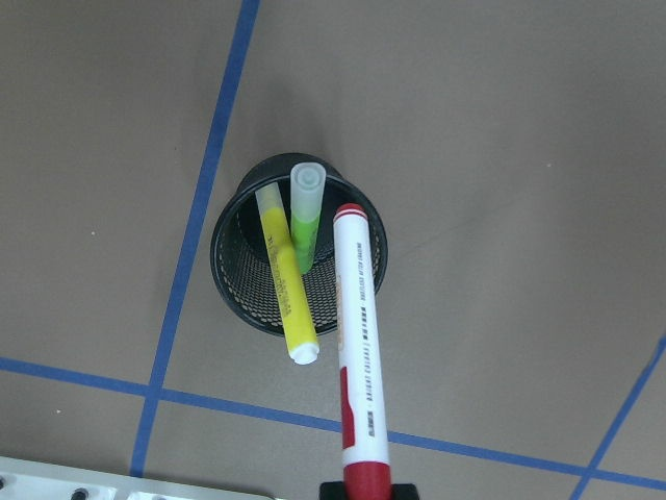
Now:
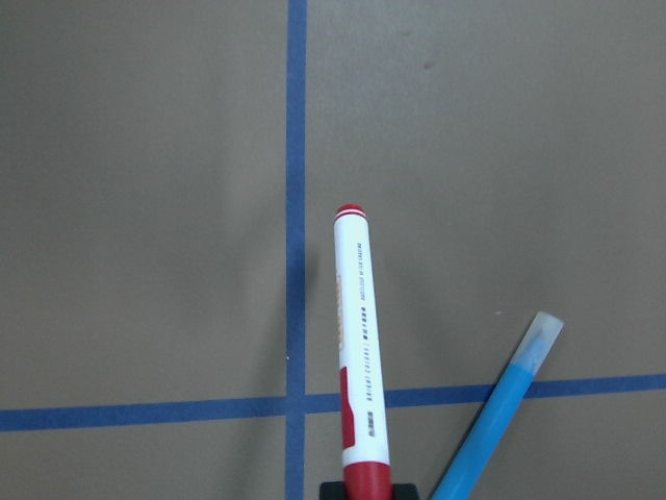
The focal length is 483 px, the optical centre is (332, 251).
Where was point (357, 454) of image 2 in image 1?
moved
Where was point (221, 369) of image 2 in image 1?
out of view
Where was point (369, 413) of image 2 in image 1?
moved
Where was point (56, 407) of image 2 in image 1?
out of view
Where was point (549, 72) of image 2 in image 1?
out of view
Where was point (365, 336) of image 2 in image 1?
moved
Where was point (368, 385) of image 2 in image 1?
moved
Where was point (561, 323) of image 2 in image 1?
out of view
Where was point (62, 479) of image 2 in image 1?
out of view
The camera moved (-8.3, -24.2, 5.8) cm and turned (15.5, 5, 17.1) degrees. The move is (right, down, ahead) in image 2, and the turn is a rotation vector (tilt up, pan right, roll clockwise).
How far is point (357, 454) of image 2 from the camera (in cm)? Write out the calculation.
Same point in image 1: it moved, so can't triangulate
Depth by eye ≈ 14.6 cm
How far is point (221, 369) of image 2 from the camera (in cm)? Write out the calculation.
Same point in image 1: out of view, so can't triangulate
Depth by eye ≈ 24.3 cm
